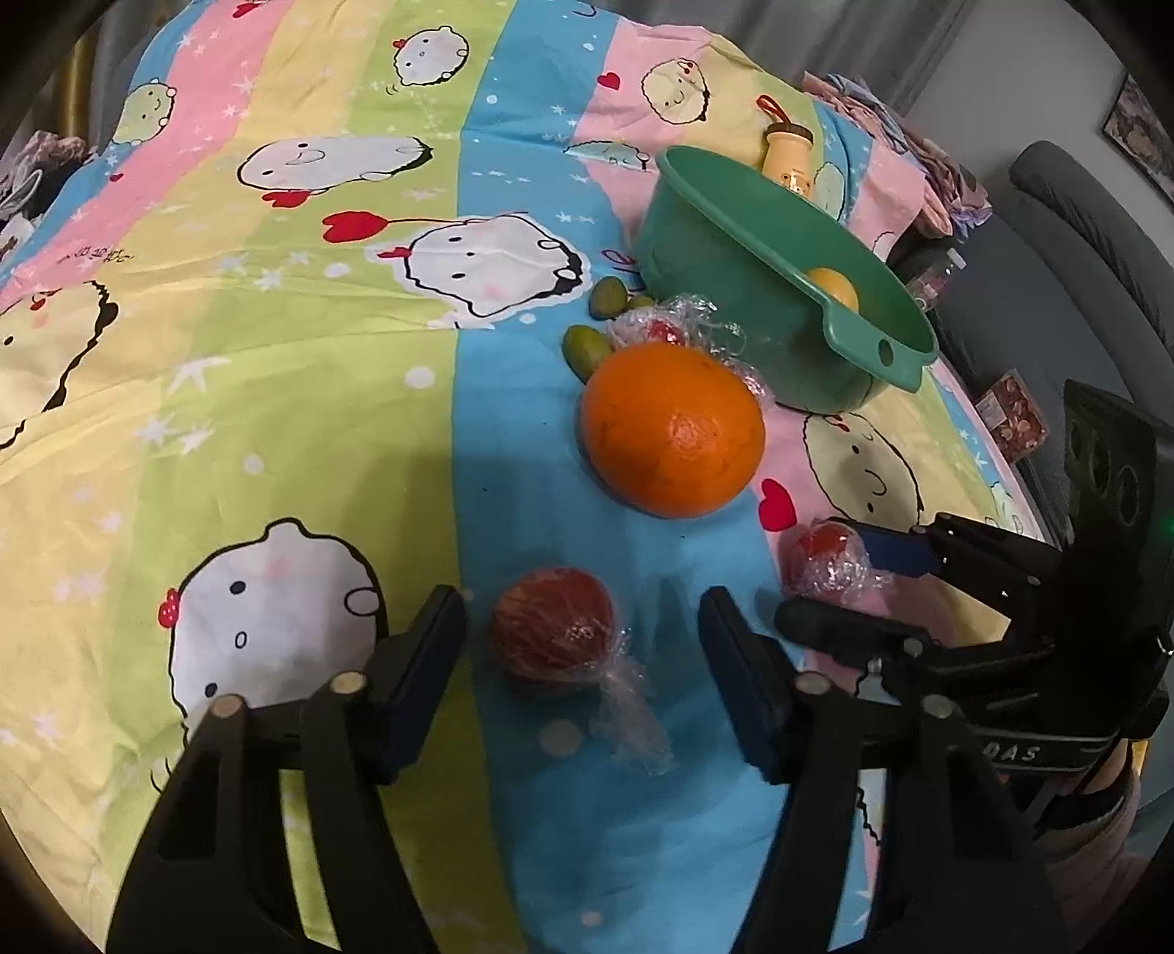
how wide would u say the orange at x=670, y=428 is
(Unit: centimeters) Something like 6.2 centimeters.
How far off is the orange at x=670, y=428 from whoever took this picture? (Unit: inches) 5.1 inches from the camera.
